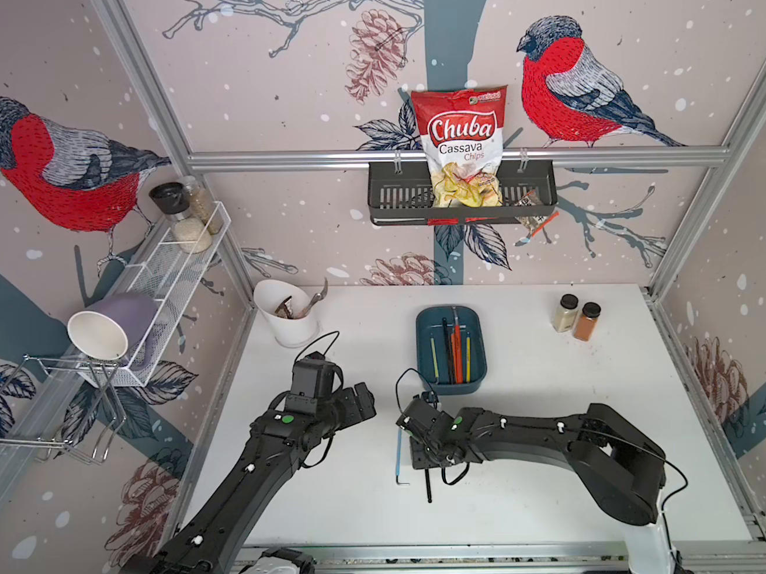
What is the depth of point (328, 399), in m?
0.680
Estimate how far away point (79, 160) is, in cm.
70.1
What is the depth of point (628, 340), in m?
1.131
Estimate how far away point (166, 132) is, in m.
0.880
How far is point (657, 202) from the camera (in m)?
1.090
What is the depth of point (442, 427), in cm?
72.0
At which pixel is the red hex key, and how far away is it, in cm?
(458, 333), 110.9 cm
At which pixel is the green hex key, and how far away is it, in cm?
(435, 352), 109.7 cm
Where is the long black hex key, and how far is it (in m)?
(444, 319), 1.131 m
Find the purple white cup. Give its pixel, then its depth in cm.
(115, 325), 61.7 cm
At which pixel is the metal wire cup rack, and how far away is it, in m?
(73, 405), 0.684 m
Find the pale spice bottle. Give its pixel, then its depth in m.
(565, 315), 1.087 m
